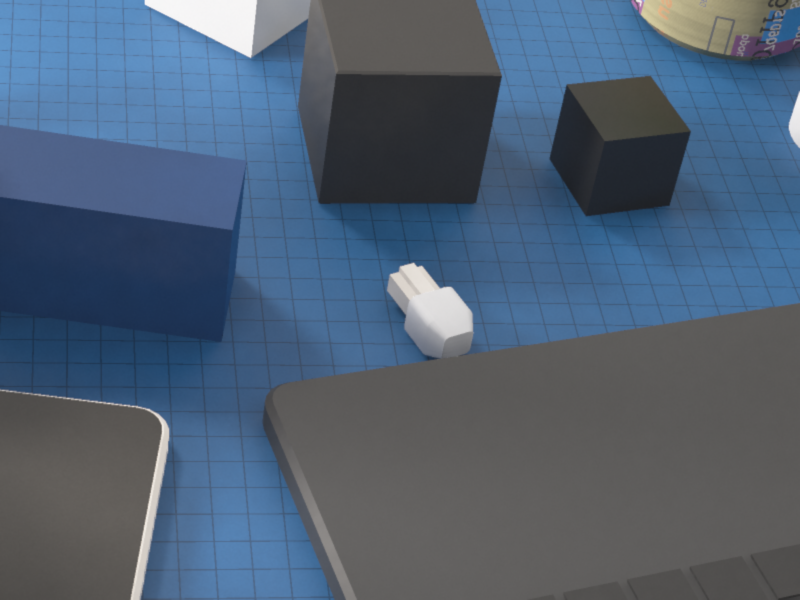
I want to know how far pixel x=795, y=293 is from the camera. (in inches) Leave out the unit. 25.1
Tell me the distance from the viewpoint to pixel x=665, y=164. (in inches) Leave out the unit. 25.6
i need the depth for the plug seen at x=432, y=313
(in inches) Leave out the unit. 23.0
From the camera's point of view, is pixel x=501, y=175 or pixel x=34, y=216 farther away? pixel x=501, y=175
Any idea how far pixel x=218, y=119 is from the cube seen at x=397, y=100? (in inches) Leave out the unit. 3.2
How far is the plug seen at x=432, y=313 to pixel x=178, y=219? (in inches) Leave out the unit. 3.3
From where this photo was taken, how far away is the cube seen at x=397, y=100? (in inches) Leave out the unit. 24.3
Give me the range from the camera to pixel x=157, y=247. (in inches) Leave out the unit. 22.1
